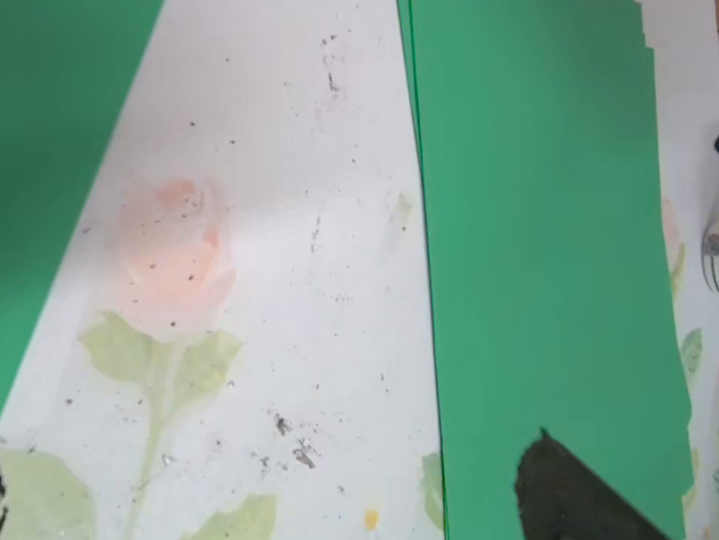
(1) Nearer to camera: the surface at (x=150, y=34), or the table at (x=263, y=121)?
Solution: The surface at (x=150, y=34), I think.
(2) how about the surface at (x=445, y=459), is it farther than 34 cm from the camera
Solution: no
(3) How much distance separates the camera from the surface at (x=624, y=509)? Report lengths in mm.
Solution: Looks like 93 mm.
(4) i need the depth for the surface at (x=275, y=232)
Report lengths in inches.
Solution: Depth: 8 in.
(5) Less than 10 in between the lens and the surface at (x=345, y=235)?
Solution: yes
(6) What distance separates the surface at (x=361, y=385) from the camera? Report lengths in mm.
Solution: I'd estimate 224 mm.
